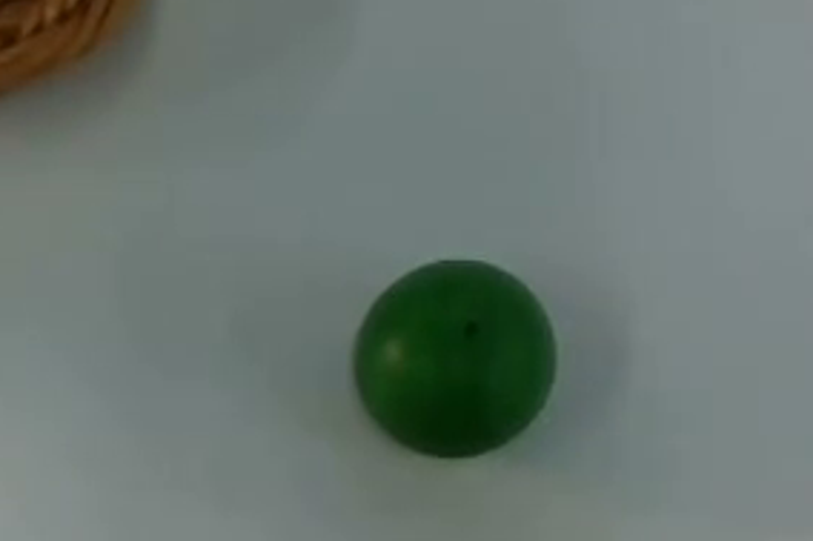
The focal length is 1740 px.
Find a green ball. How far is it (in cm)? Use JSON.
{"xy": [456, 347], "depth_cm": 37.4}
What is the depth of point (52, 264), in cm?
42.1
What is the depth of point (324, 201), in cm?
42.5
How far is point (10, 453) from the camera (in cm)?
40.5
